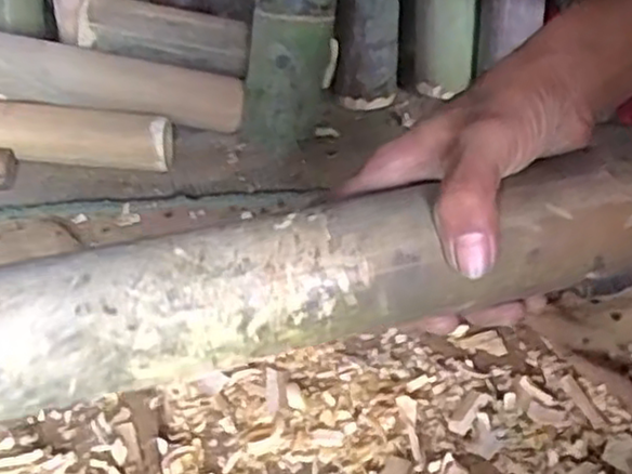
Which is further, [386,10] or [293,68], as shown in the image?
[386,10]

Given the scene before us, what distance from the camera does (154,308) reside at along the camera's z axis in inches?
12.56

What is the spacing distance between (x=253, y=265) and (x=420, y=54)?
608 millimetres

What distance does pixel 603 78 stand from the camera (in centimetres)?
36.7

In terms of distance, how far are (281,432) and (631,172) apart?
31.5 centimetres

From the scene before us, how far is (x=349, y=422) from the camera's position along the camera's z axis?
56.7 centimetres

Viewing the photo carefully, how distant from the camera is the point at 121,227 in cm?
70.3

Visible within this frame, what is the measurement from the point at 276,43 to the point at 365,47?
5.12 inches

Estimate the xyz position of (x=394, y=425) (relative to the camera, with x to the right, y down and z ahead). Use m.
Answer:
(0.058, 0.138, 0.570)

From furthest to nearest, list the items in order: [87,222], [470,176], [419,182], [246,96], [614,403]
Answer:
[246,96] > [87,222] > [614,403] > [419,182] > [470,176]

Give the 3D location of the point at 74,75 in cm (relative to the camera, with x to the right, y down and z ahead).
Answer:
(-22.5, -15.1, 72.9)

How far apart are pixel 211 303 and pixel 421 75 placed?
629mm

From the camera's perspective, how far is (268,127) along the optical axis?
74.9 centimetres

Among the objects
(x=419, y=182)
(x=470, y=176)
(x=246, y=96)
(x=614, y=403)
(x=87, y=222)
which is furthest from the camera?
(x=246, y=96)

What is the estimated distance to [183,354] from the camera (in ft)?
1.073

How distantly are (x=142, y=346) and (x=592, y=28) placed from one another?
0.254 m

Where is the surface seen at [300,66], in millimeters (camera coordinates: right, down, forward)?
(-14, -158, 716)

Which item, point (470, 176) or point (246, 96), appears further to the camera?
point (246, 96)

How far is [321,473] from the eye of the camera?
1.771ft

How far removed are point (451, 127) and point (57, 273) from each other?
0.607 ft

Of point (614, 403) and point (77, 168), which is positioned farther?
point (77, 168)

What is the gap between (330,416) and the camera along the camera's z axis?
1.865 feet

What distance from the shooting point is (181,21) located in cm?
75.9
